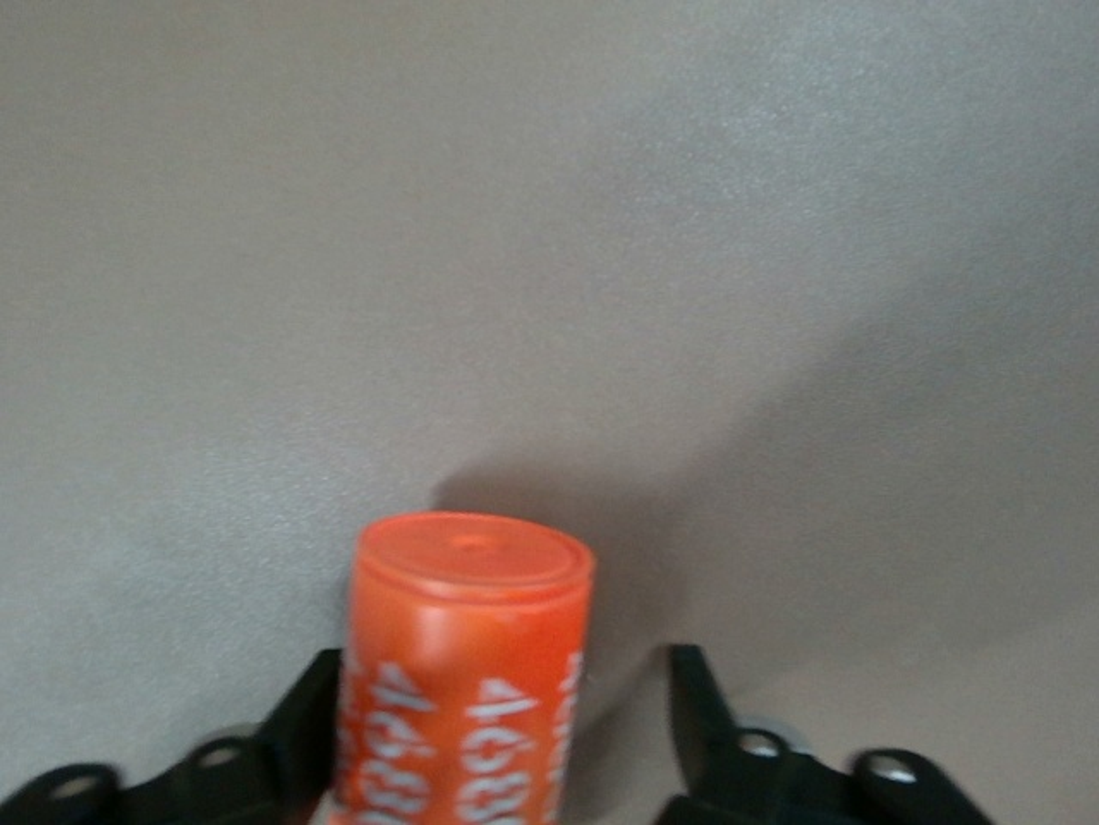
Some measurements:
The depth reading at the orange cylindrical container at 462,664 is 10.2 cm.
